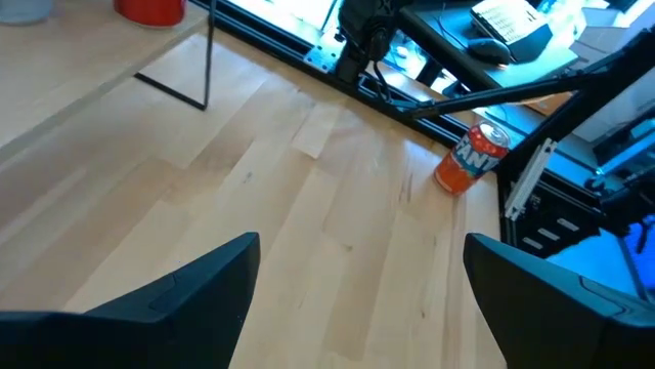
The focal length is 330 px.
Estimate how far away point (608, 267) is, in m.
2.050
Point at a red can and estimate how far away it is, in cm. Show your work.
Pixel: (474, 157)
Edges: (443, 186), (501, 128)
Apparent size = √((501 - 443)² + (186 - 128)²) = 82 px
True size ≈ 12.4 cm
Depth = focal length × true size / apparent size = 330 × 12.4 / 82 = 49.9 cm
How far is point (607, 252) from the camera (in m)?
2.143
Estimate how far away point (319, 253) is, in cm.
41.3
